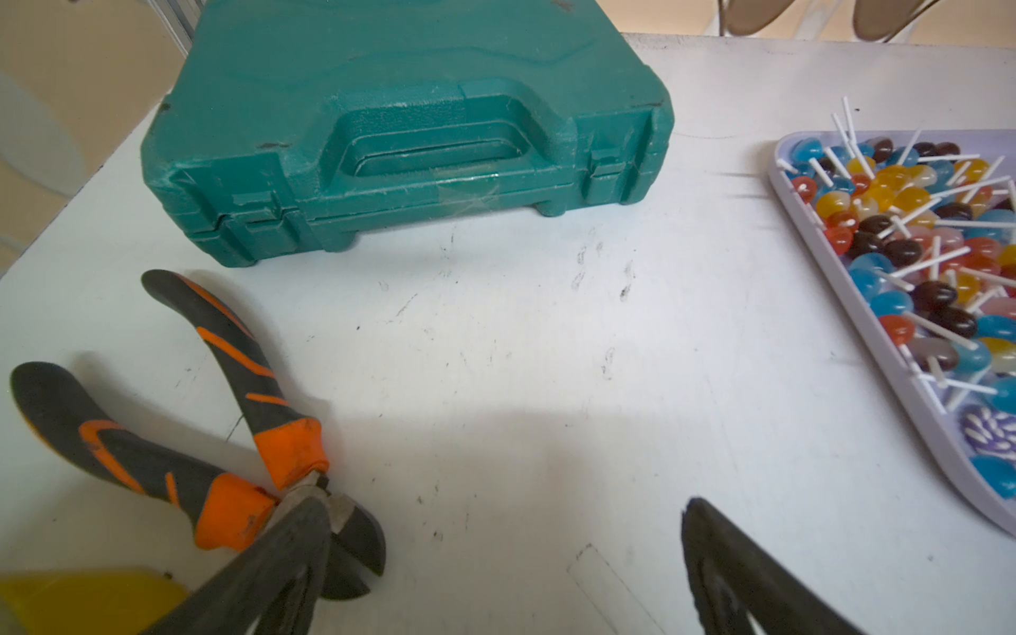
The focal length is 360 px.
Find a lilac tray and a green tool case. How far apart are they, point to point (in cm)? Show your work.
Lilac tray: pixel (922, 404), depth ≈ 14.3 cm
Green tool case: pixel (344, 117), depth ≈ 16.7 cm
Offset across the image ≈ 27.3 cm
Depth offset = 16.7 - 14.3 = 2.4 cm
Total distance = √(offset across the image² + depth offset²) = √(27.3² + 2.4²) = 27.4 cm
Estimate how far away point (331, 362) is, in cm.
15.9
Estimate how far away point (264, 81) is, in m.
0.169
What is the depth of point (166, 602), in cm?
11.1
